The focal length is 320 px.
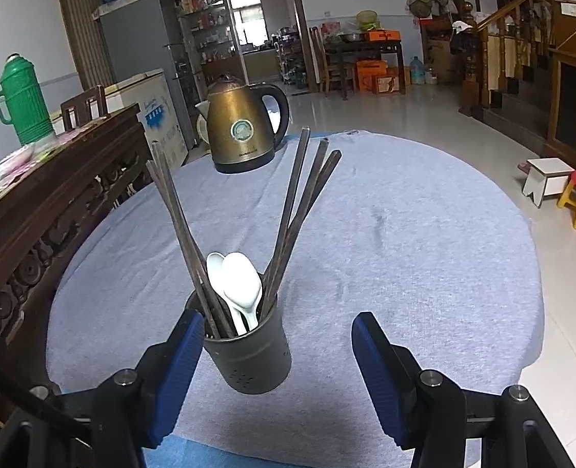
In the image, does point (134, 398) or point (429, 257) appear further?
point (429, 257)

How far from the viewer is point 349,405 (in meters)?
0.258

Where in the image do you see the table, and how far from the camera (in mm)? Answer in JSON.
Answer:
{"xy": [398, 240], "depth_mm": 439}

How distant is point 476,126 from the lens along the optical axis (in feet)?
8.244

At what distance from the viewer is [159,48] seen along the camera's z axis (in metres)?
2.406

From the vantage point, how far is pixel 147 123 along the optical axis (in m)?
1.894

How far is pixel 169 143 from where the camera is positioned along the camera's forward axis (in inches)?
92.30

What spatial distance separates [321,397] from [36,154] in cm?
88.4

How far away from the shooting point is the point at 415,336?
30.6 cm

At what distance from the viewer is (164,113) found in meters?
2.280

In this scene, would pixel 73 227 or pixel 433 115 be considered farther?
pixel 433 115

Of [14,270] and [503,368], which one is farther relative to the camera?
[14,270]

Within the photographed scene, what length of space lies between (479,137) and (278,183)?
2.488 m

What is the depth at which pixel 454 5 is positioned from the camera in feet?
12.029

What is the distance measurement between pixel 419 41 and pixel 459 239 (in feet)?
16.748

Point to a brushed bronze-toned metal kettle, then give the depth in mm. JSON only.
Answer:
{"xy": [241, 136], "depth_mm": 692}

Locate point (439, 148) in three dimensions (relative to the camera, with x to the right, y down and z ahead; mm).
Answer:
(1188, -664, 2192)

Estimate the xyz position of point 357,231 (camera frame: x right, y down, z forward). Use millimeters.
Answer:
(106, -3, 472)

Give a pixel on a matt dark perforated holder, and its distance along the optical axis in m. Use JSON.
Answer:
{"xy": [250, 355], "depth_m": 0.243}

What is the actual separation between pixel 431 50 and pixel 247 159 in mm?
4960
